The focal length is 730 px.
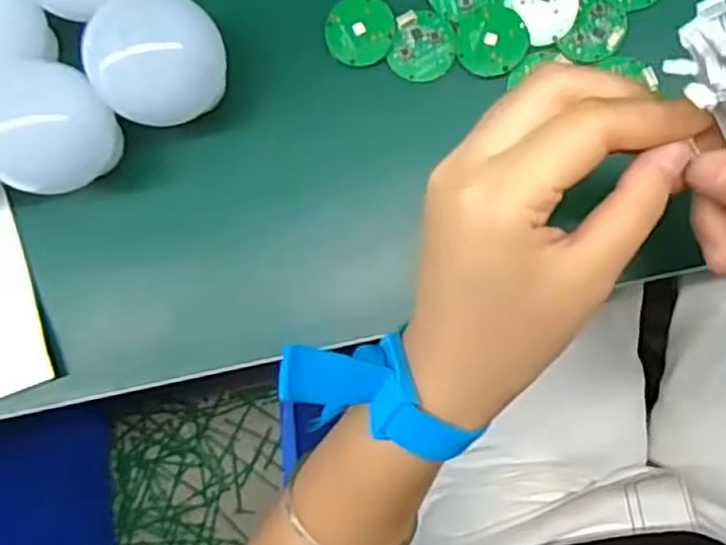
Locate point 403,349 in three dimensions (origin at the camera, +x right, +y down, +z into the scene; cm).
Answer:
(1.5, 2.7, 26.2)

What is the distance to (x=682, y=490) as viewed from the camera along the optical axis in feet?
1.48

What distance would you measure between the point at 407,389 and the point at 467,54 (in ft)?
0.60

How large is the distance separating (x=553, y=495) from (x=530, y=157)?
35.9 cm

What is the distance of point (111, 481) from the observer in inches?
44.36

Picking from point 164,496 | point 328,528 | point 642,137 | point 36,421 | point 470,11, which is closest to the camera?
point 642,137

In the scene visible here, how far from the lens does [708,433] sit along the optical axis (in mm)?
503

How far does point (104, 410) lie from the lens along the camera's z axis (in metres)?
1.13

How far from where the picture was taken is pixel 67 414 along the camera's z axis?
106.6cm

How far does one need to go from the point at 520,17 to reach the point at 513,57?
0.02 metres

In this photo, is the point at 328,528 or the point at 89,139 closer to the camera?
the point at 328,528

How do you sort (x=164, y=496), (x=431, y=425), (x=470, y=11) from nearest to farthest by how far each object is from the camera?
(x=431, y=425)
(x=470, y=11)
(x=164, y=496)

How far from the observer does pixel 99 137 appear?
36.1 cm

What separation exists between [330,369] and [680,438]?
1.243 ft

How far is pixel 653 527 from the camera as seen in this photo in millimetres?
451

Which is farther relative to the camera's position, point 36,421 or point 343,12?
point 36,421

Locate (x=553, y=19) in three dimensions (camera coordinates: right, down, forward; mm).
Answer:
(93, -123, 341)

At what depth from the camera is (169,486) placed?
3.712 ft

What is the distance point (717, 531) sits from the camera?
439mm

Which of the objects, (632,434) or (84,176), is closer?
(84,176)

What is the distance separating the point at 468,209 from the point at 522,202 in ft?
0.05

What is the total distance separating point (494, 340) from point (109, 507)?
103.0 cm

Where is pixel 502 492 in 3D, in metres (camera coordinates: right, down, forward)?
(0.098, 0.152, 0.501)
